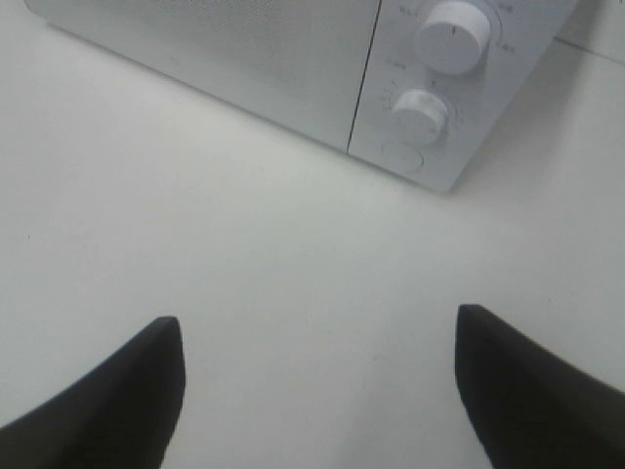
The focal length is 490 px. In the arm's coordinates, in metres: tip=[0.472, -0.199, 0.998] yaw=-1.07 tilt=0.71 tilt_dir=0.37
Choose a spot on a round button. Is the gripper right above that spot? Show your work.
Round button: at (402, 158)
Where the gripper would land: (265, 373)
Error right in the image ≈ 0.105 m
Error up in the image ≈ 0.166 m
Image right, in the arm's axes = (cos(yaw), sin(yaw)) = (cos(-1.07), sin(-1.07)) = (0.480, -0.877)
Image up, in the arm's axes = (-sin(yaw), cos(yaw)) = (0.877, 0.480)
Move = error right × image right + error up × image up = 0.105 × (0.480, -0.877) + 0.166 × (0.877, 0.480) = (0.196, -0.012) m
Target = tip + move = (0.472, -0.199) + (0.196, -0.012) = (0.668, -0.211) m
Length of the move = √(0.196² + (-0.012)²) = 0.196 m
Lined up (within 0.02 m)? 0.196 ≥ 0.02, so no
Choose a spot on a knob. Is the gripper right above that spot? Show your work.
Knob: at (452, 38)
Where the gripper would land: (265, 373)
Error right in the image ≈ 0.087 m
Error up in the image ≈ 0.167 m
Image right, in the arm's axes = (cos(yaw), sin(yaw)) = (cos(-1.07), sin(-1.07)) = (0.480, -0.877)
Image up, in the arm's axes = (-sin(yaw), cos(yaw)) = (0.877, 0.480)
Move = error right × image right + error up × image up = 0.087 × (0.480, -0.877) + 0.167 × (0.877, 0.480) = (0.188, 0.004) m
Target = tip + move = (0.472, -0.199) + (0.188, 0.004) = (0.660, -0.195) m
Length of the move = √(0.188² + 0.004²) = 0.188 m
Lined up (within 0.02 m)? 0.188 ≥ 0.02, so no
